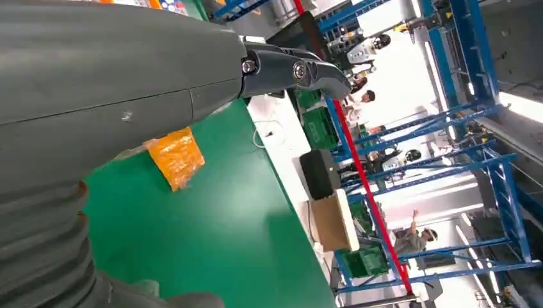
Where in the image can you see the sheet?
(175, 157)

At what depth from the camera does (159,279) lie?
37.1 cm
